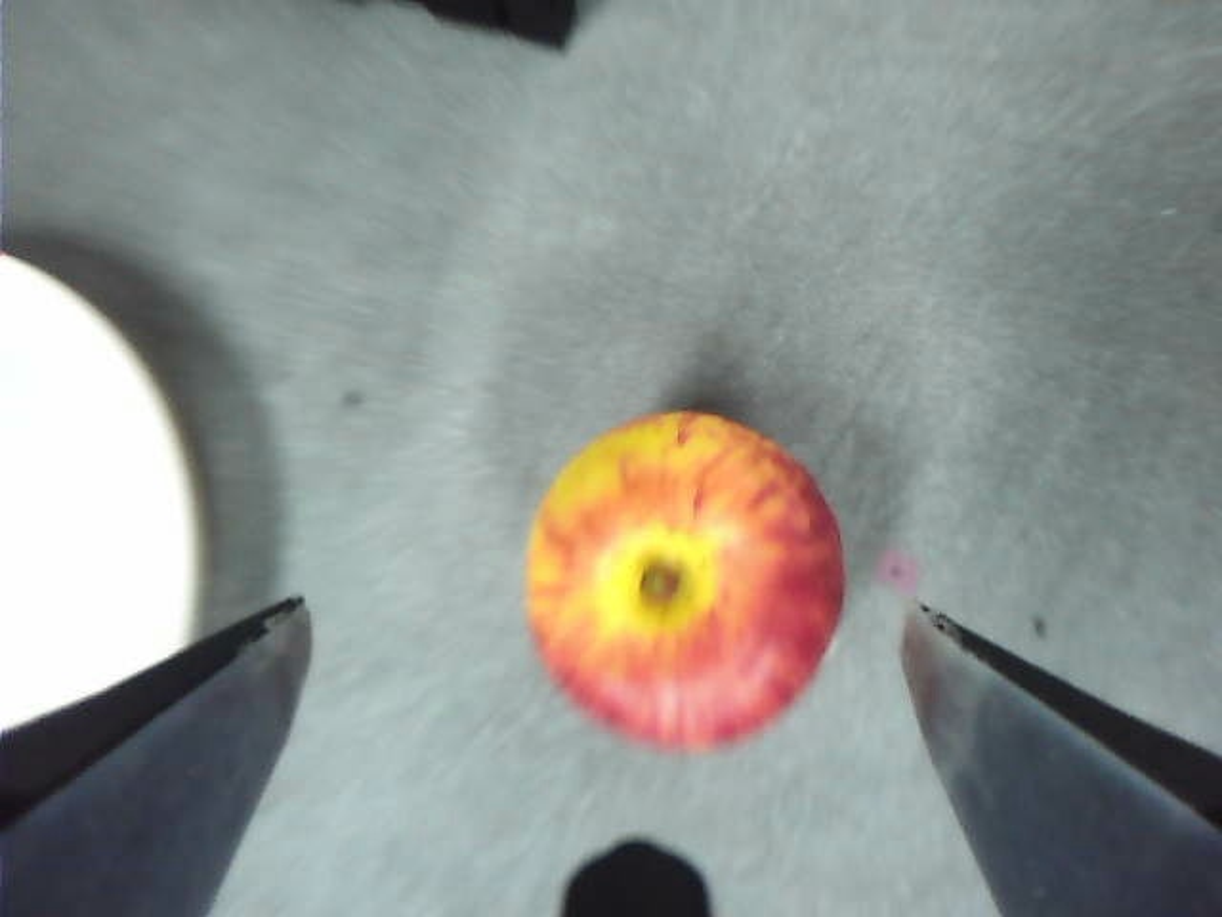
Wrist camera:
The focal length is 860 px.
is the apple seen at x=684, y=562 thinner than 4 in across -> Yes
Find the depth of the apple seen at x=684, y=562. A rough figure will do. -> 17 cm
